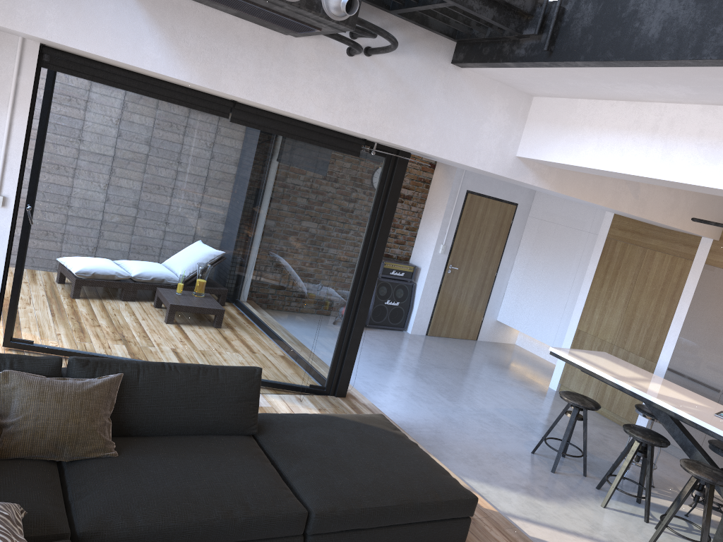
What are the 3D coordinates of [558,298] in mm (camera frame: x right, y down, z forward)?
(2723, 242, 8640)

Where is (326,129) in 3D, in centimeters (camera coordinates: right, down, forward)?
(-24, -105, 436)

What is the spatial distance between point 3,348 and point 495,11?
399cm

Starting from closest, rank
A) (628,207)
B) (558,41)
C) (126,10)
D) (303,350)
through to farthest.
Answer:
1. (126,10)
2. (558,41)
3. (303,350)
4. (628,207)

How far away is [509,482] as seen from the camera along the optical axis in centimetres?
487

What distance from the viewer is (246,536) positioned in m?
2.60

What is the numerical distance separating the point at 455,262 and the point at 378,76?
5131 millimetres

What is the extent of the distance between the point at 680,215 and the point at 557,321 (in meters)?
2.94

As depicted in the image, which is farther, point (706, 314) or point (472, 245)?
point (472, 245)

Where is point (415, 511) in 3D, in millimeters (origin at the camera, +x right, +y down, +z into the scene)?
(264, 1130, 3065)

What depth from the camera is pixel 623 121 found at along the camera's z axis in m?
3.96

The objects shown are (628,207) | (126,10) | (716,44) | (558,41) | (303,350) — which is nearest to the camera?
(716,44)

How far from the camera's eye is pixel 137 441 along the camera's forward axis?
291cm

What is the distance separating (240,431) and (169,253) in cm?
186

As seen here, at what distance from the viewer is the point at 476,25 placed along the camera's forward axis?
3.80 m

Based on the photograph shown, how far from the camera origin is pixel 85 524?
2.29m

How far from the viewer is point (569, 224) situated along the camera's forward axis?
28.4 ft

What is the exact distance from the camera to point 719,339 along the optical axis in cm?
624

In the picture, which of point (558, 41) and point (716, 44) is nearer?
point (716, 44)

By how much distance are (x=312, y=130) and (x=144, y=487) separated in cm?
263

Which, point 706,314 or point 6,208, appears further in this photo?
point 706,314

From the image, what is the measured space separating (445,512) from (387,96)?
2526 mm

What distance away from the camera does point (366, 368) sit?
6.74m
